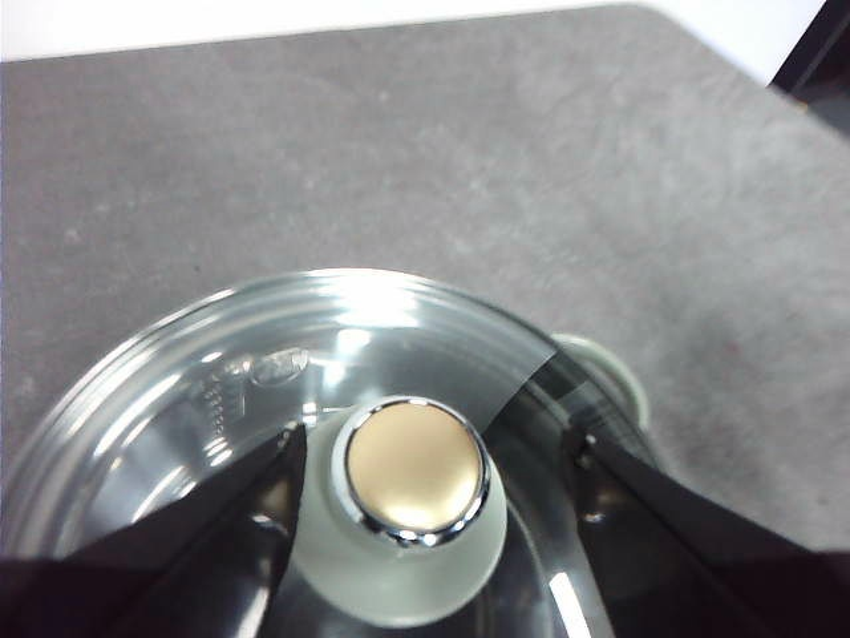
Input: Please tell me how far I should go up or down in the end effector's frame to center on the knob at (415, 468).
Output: down: 0.025 m
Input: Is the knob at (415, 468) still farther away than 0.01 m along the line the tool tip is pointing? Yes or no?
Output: yes
